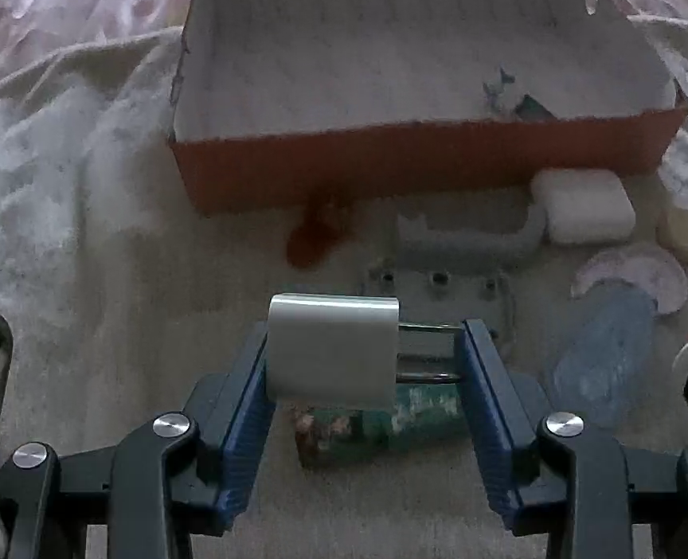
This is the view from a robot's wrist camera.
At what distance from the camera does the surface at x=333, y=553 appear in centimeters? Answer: 16.1 centimeters
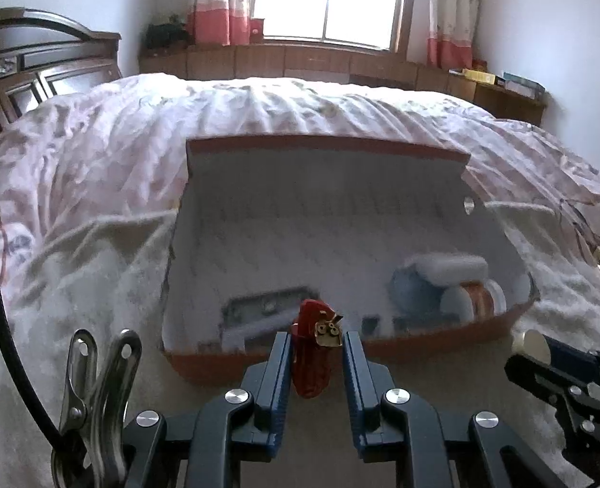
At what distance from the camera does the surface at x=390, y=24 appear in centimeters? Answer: 224.2 centimeters
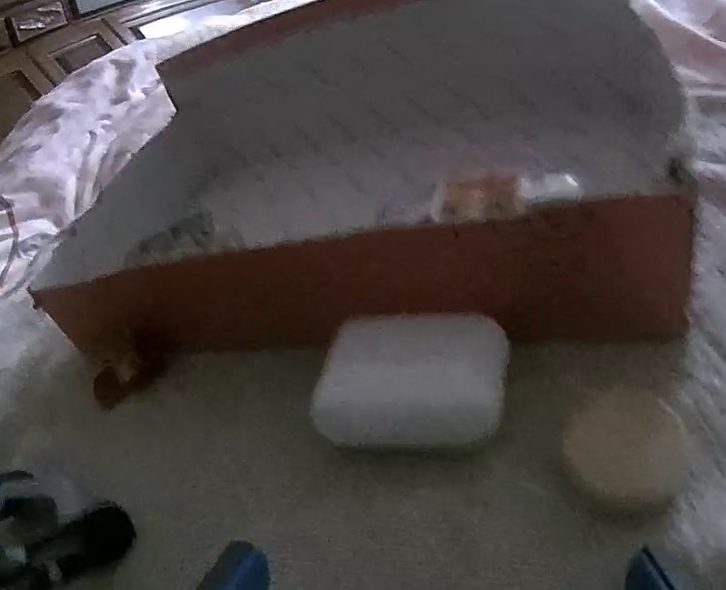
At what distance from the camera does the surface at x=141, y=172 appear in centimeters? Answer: 31.6 centimeters
